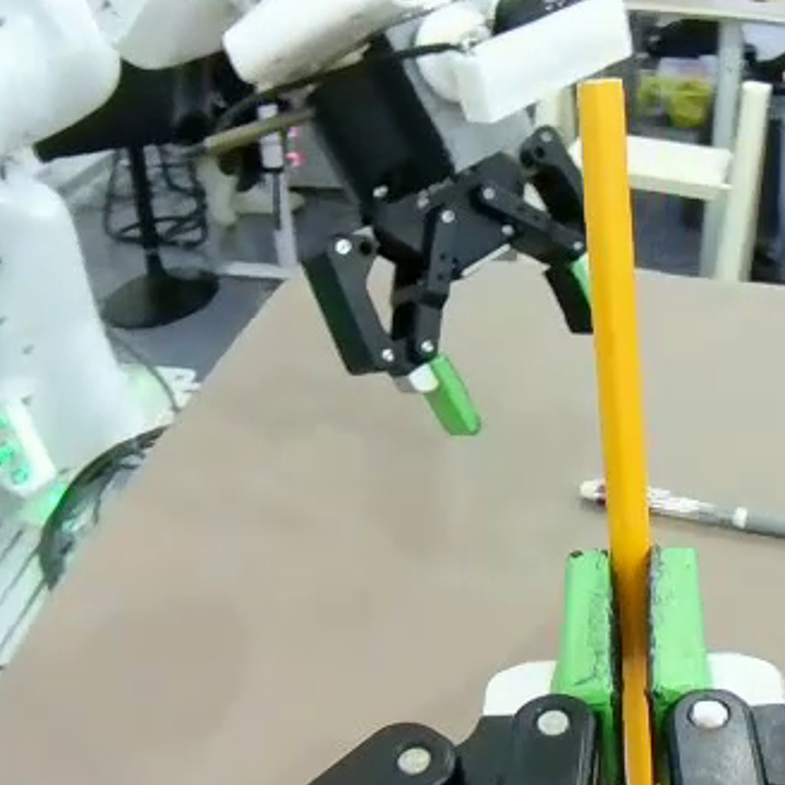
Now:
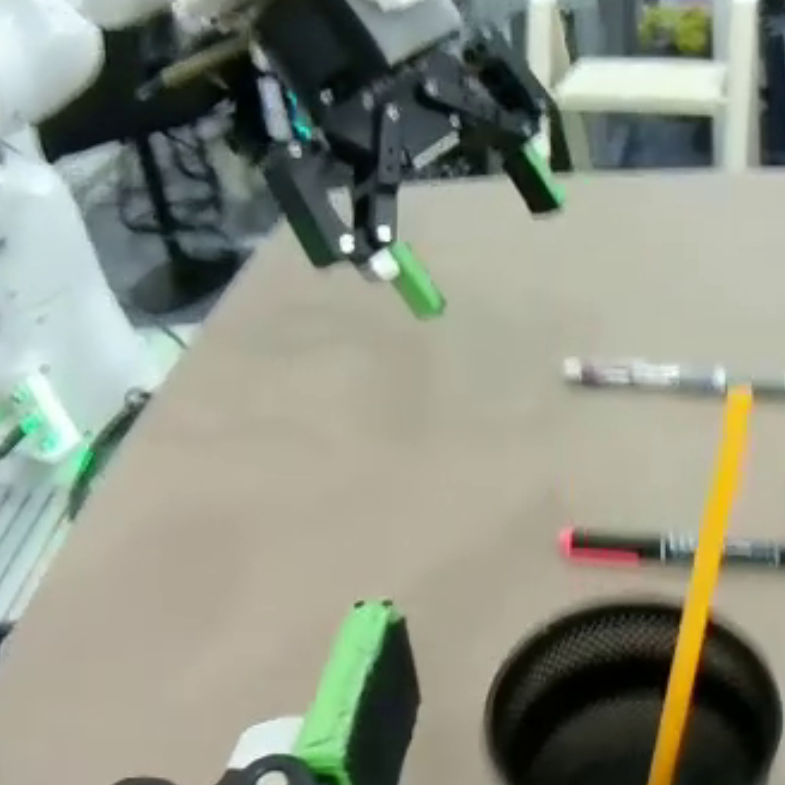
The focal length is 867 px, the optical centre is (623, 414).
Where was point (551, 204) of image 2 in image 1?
[590, 325]
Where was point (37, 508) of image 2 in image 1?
[5, 542]
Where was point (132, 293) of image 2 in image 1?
[107, 305]
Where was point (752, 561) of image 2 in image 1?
hidden
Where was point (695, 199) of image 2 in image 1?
[713, 311]
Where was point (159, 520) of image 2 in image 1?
[148, 601]
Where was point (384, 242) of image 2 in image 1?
[425, 356]
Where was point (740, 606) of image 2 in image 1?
hidden
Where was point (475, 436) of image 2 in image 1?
[486, 551]
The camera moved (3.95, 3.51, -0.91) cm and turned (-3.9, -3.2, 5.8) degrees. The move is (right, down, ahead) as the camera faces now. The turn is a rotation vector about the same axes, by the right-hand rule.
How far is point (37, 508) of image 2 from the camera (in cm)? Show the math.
Match in image 1: (5, 542)
Lens distortion: too large to triangulate
Depth ≈ 63.0 cm
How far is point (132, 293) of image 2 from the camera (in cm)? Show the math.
Match in image 1: (107, 305)
Lens distortion: too large to triangulate
Depth ≈ 234.2 cm
